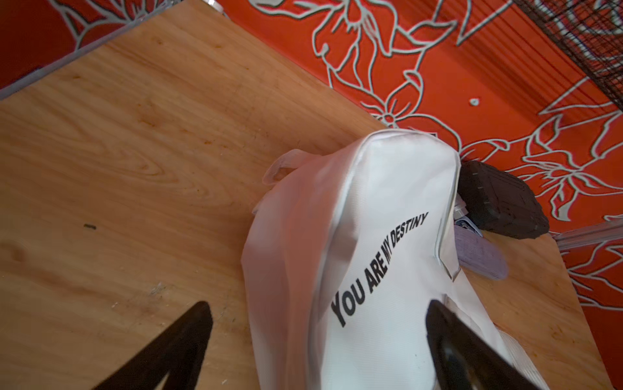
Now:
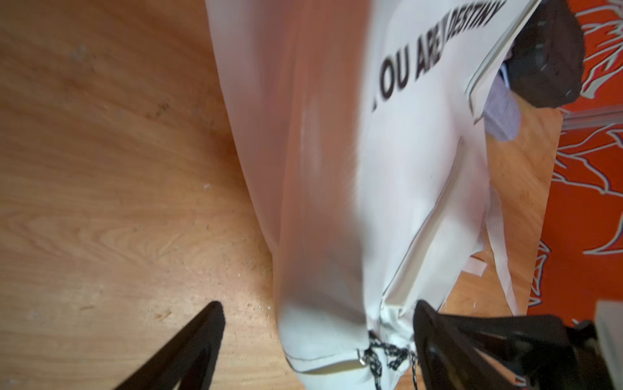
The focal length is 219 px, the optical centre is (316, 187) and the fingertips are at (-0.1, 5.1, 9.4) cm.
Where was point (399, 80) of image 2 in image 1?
[358, 299]
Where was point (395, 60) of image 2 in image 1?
[351, 290]
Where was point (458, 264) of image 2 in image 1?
out of view
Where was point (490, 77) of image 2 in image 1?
[450, 242]
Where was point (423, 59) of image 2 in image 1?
[372, 279]
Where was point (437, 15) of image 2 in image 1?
[373, 250]
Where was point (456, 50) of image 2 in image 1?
[408, 243]
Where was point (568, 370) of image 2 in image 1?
out of view
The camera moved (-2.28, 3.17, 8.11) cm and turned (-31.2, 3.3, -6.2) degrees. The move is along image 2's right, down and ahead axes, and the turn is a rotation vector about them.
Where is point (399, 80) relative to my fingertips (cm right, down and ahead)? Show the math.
Same point in image 1: (358, 299)
Lens distortion: small, but non-square pixels can throw off triangulation
Estimated depth ≈ 10.4 cm
Right of the camera ≈ 3.9 cm
Down from the camera ≈ -4.8 cm
From the fingertips = (right, down, depth) − fingertips = (3.9, -4.8, 10.4) − (-0.1, 5.1, 9.4) = (4.0, -9.9, 1.0) cm
If I closed now, would that point be between the fingertips? no
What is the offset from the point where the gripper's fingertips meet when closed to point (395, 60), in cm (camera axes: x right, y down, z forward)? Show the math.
Same point in image 1: (351, 290)
Lens distortion: small, but non-square pixels can throw off triangulation
Estimated depth ≈ 9.6 cm
Right of the camera ≈ 3.4 cm
Down from the camera ≈ -5.2 cm
From the fingertips = (right, down, depth) − fingertips = (3.4, -5.2, 9.6) − (-0.1, 5.1, 9.4) = (3.5, -10.3, 0.2) cm
If I closed now, would that point be between the fingertips? no
